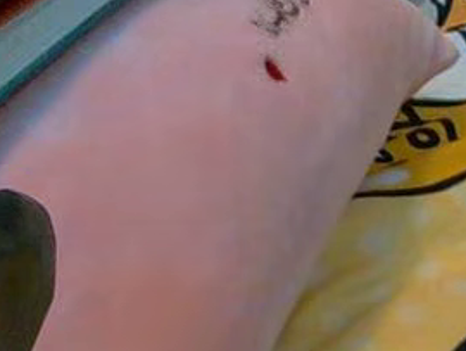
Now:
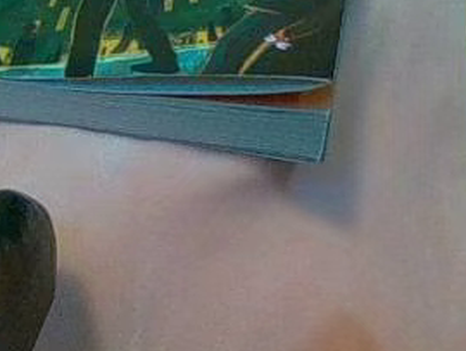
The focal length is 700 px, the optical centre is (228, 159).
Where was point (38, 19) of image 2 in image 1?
out of view
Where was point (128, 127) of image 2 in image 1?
out of view
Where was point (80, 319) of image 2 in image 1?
out of view
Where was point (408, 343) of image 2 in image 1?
out of view
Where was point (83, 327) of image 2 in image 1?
out of view
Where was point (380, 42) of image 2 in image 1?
out of view
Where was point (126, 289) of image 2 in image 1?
out of view
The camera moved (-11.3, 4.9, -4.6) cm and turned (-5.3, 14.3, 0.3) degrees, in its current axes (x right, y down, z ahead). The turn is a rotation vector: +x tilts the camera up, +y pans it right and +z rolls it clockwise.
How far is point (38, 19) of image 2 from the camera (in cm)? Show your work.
In image 1: out of view, so can't triangulate
Estimated depth ≈ 14.6 cm
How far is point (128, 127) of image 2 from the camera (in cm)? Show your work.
In image 1: out of view, so can't triangulate
Estimated depth ≈ 13.6 cm
